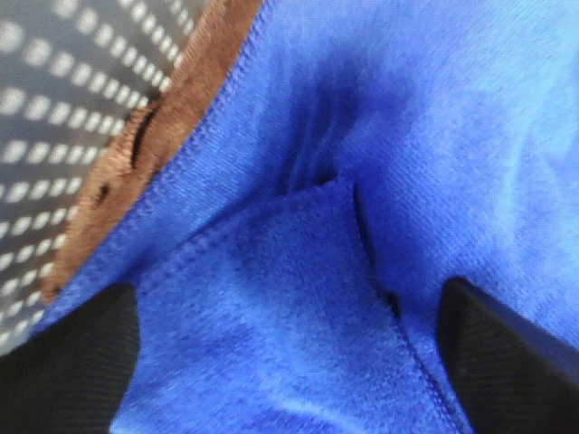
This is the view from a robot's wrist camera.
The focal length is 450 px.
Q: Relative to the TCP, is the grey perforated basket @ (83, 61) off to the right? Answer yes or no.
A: No
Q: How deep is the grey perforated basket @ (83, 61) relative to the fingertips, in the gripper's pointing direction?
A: 0.005 meters forward.
